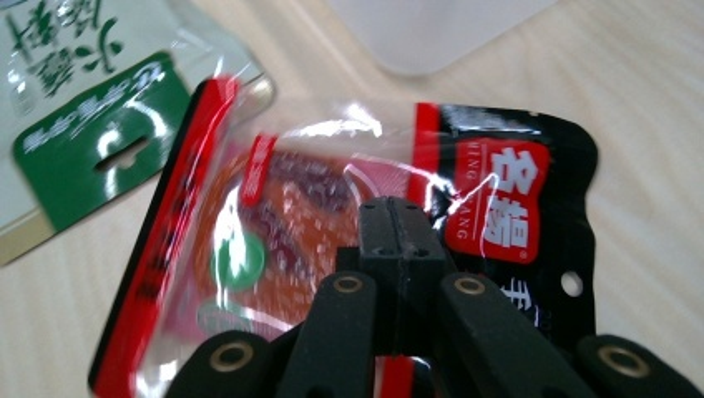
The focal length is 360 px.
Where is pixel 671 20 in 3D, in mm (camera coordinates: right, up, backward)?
(136, 76, -153)

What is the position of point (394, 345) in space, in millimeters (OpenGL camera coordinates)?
(9, -31, -75)

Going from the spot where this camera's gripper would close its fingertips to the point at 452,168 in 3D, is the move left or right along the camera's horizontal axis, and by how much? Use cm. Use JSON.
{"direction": "right", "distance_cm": 2.0}

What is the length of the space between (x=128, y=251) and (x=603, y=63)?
20.4 cm

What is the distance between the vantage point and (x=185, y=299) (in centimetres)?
12.4

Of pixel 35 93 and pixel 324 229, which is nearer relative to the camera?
pixel 324 229

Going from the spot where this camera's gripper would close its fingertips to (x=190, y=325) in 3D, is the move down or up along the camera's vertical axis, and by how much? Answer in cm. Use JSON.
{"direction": "down", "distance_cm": 3.1}

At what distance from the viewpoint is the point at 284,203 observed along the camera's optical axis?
0.110m

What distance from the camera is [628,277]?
0.120 metres

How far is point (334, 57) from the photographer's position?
160mm

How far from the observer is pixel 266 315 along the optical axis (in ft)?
0.330

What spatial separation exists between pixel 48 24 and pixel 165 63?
67 mm

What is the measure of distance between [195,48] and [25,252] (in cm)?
10.5

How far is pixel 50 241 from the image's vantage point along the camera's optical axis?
0.139m

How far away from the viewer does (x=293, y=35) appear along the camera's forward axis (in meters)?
0.166

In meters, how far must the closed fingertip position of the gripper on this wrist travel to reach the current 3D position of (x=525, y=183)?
0.050

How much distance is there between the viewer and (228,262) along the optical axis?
11.1 centimetres

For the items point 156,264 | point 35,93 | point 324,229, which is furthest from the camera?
point 35,93

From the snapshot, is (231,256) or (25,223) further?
(25,223)

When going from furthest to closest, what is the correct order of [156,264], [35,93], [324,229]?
[35,93], [156,264], [324,229]

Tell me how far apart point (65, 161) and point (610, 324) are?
20.8 cm

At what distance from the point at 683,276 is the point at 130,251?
19.4 centimetres

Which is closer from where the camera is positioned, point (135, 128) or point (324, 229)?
point (324, 229)

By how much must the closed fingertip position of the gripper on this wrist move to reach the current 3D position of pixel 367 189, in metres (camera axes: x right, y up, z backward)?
(-0.004, 0.009, 0.003)

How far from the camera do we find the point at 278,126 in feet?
0.490

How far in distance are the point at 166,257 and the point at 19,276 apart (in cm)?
6.0

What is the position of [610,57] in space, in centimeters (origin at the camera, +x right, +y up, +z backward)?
(10.8, 5.9, -14.9)
